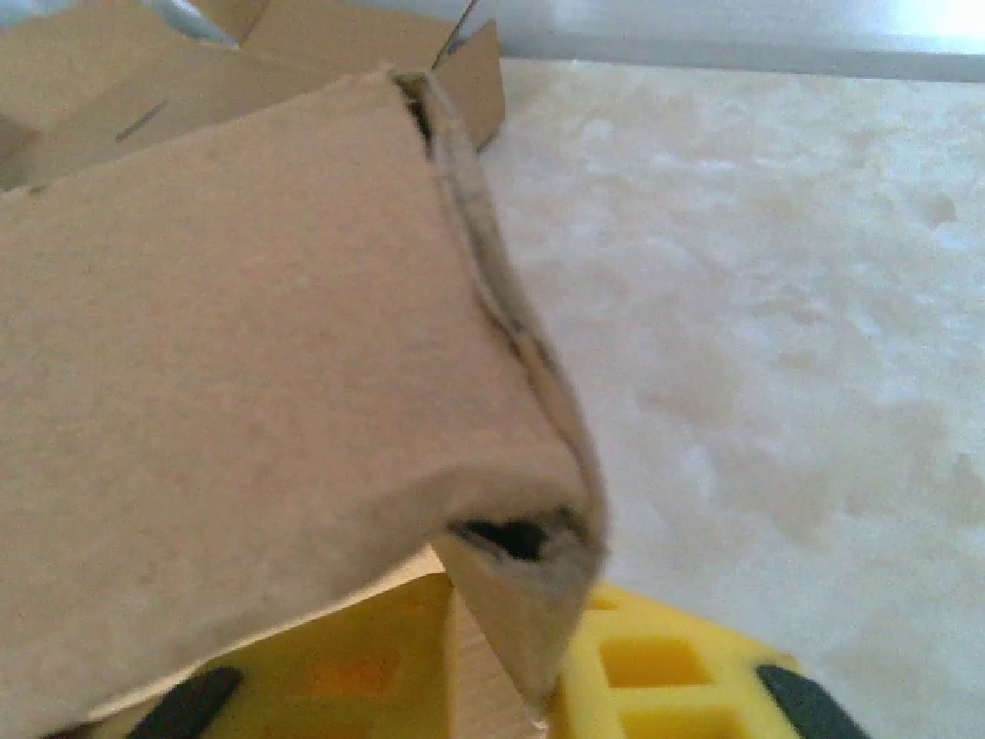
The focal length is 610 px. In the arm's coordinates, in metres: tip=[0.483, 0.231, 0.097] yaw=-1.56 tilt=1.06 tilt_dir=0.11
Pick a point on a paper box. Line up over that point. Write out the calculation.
Paper box: at (282, 376)
Spot straight below the gripper: (496, 604)
Error right in the picture ~ -0.011 m
Error up in the picture ~ 0.007 m
Picture right, in the arm's axes = (cos(yaw), sin(yaw)) = (cos(-1.56), sin(-1.56)) = (0.011, -1.000)
Picture up, in the arm's axes = (-sin(yaw), cos(yaw)) = (1.000, 0.011)
Move = error right * picture right + error up * picture up = -0.011 * (0.011, -1.000) + 0.007 * (1.000, 0.011) = (0.007, 0.011) m
Target = tip + move = (0.483, 0.231) + (0.007, 0.011) = (0.490, 0.242) m
Length of the move = sqrt(0.007**2 + 0.011**2) = 0.013 m
Lined up to begin with (within 0.02 m)? 0.013 < 0.02, so yes
